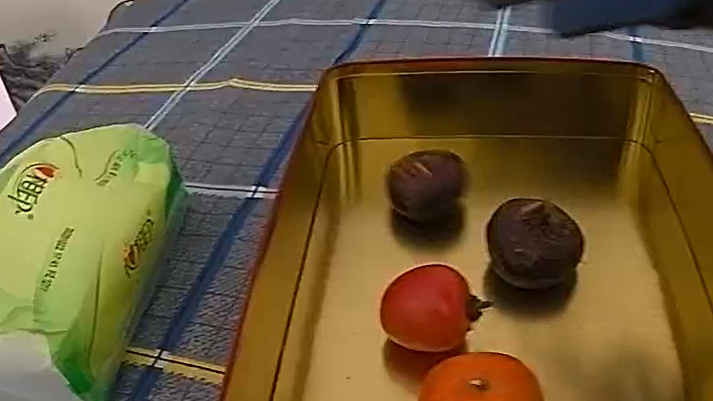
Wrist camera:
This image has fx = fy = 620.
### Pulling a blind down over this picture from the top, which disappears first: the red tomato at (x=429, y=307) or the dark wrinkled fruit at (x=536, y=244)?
The dark wrinkled fruit.

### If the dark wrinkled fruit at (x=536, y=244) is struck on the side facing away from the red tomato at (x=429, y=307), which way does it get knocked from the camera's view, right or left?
Left.

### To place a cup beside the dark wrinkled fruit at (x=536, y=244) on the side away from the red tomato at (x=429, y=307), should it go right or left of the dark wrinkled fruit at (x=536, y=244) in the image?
Right.

